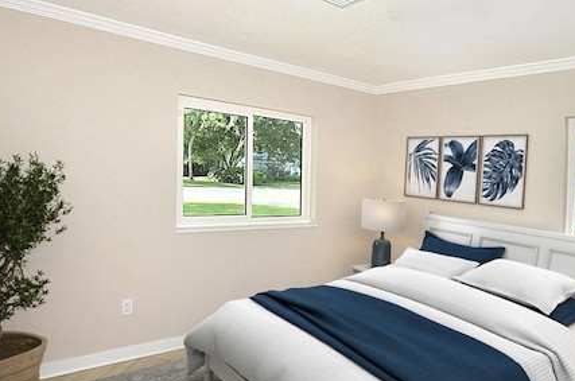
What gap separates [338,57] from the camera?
3.63 m

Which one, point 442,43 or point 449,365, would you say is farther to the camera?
point 442,43

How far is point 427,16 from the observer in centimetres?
266

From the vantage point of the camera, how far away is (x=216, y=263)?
12.0 ft

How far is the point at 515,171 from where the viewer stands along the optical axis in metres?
3.67

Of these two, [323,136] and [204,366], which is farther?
[323,136]

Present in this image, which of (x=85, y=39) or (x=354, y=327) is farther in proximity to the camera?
(x=85, y=39)

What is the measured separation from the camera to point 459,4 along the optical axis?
2.46 metres

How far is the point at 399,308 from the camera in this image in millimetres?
2623

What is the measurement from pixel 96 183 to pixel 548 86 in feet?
11.8

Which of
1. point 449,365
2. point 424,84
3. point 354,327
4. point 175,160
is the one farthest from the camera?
point 424,84

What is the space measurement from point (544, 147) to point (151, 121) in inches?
124

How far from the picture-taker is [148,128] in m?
3.26

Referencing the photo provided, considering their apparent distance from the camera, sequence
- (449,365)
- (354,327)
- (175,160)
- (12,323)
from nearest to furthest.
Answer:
(449,365), (354,327), (12,323), (175,160)

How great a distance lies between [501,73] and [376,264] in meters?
2.05

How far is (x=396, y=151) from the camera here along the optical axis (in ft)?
15.0

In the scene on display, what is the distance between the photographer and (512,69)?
144 inches

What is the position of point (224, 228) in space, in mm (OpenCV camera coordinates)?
(-546, 327, 3688)

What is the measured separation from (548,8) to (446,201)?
207 centimetres

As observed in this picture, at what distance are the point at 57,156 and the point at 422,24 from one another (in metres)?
2.56

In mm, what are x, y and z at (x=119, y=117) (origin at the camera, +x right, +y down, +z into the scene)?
(-1218, -525, 3113)

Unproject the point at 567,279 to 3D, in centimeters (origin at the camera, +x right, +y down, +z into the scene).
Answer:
(193, 61, 292)

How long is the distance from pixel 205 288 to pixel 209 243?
0.39m
